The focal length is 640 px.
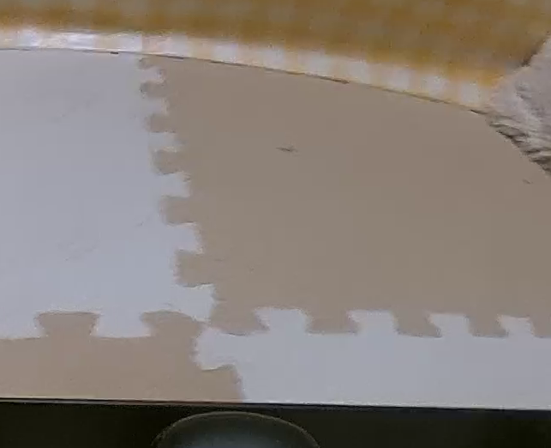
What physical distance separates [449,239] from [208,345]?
0.618 feet

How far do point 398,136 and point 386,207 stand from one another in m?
0.110

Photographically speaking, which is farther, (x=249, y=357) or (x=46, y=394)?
(x=249, y=357)

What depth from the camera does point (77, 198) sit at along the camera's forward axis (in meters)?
0.330

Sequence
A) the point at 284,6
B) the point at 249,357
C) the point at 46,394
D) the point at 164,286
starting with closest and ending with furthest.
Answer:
the point at 46,394 < the point at 249,357 < the point at 164,286 < the point at 284,6

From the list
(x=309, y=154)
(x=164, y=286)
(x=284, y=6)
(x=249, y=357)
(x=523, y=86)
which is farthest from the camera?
(x=523, y=86)

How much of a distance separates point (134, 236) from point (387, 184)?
185 millimetres

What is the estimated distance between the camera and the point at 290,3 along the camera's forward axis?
49.7cm

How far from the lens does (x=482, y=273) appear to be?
374 mm

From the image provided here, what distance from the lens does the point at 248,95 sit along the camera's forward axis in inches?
18.83

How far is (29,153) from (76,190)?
46mm

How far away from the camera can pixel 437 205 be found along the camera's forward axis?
0.422 meters

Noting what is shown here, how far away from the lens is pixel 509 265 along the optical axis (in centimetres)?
39.0

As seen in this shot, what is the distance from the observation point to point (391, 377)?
11.17 inches

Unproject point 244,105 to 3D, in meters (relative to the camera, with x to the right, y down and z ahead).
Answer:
(-0.022, -0.088, 0.465)

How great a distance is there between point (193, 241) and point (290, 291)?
0.056m

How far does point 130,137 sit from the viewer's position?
1.280 feet

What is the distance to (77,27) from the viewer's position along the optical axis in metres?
0.476

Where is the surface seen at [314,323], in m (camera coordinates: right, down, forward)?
(0.019, 0.046, 0.299)

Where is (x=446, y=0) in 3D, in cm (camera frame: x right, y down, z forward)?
(14.4, -19.6, 51.1)

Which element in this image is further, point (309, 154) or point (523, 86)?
point (523, 86)

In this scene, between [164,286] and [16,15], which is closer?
[164,286]

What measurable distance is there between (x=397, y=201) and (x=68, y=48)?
27.8 centimetres
